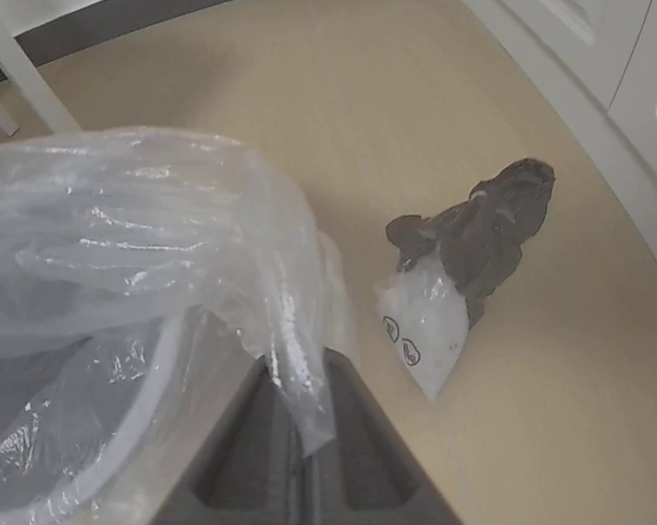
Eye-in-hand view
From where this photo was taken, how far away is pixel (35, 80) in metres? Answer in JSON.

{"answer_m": 0.326}

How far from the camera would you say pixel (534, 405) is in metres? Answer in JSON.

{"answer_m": 0.344}

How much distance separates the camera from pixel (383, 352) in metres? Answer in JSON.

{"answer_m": 0.384}

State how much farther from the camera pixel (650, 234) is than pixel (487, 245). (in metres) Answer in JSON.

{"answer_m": 0.110}

